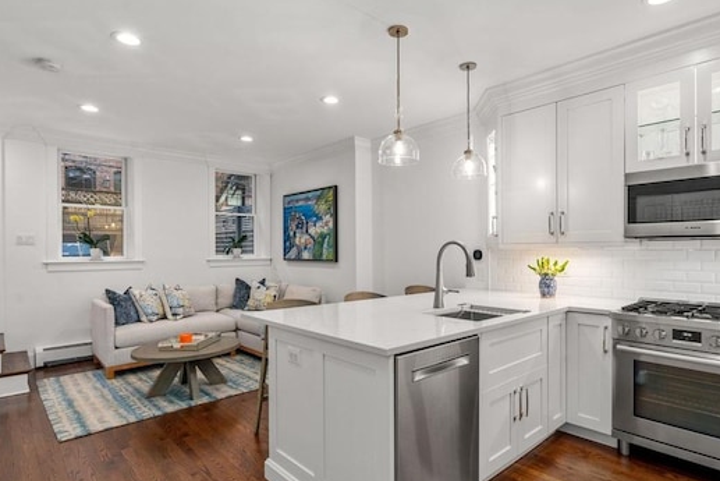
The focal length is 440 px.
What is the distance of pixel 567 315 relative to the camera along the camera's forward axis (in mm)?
2923

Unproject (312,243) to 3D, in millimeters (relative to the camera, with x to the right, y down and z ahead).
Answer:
(-642, 45, 6054)

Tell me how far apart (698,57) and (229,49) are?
2978 millimetres

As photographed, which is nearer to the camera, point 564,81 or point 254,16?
point 254,16

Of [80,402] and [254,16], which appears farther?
[80,402]

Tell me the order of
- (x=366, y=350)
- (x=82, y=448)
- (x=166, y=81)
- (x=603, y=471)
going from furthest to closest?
1. (x=166, y=81)
2. (x=82, y=448)
3. (x=603, y=471)
4. (x=366, y=350)

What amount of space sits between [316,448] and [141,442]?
1627mm

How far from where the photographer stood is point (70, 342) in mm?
5254

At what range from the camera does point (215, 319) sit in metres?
5.36

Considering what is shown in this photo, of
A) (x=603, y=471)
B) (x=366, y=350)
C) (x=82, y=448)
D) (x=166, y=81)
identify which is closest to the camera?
(x=366, y=350)

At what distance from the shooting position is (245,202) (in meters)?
6.95

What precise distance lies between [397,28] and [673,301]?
255 centimetres

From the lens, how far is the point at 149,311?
5116 millimetres

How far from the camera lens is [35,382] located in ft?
14.6

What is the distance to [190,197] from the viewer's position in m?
6.22

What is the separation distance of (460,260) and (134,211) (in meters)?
4.19

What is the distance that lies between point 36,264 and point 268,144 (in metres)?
2.96

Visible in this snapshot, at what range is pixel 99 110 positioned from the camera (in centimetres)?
437

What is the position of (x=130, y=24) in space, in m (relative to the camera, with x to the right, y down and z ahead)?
(-1.35, -1.27, 2.70)

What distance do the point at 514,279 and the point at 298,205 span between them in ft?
11.2

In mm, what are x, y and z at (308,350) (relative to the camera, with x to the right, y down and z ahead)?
(-252, 546, 2157)

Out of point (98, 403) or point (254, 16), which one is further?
point (98, 403)

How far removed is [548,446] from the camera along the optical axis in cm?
280
